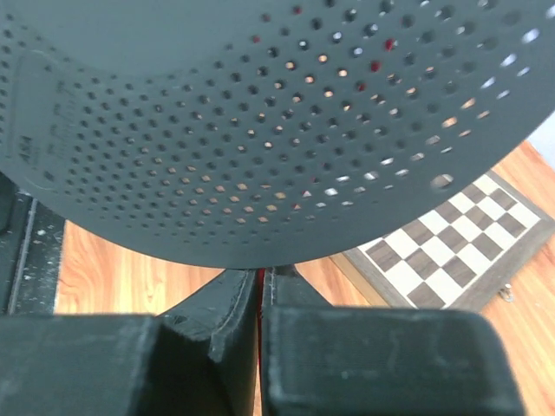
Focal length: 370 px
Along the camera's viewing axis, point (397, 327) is 1.3 inches out.
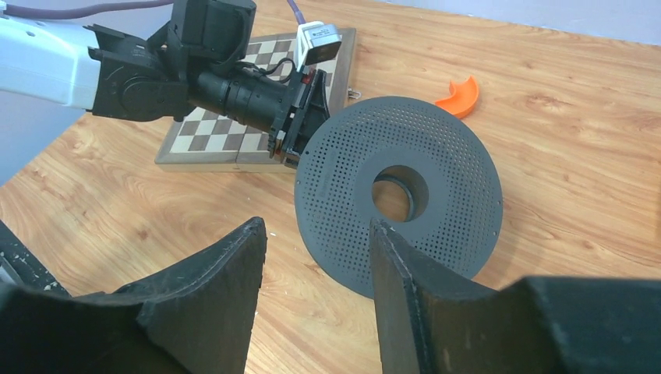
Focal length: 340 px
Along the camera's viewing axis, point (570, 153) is 15.9 inches out.
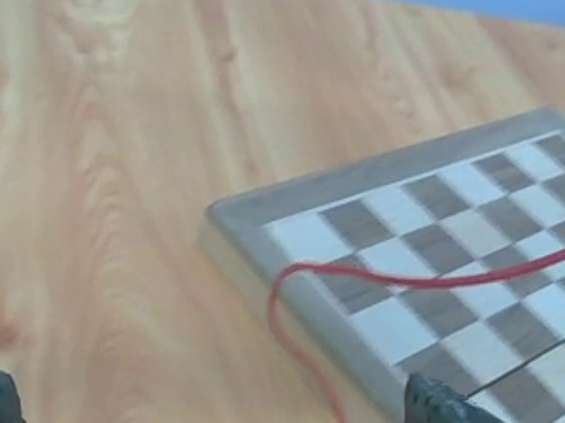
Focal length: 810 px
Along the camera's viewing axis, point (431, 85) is 23.2 inches out.
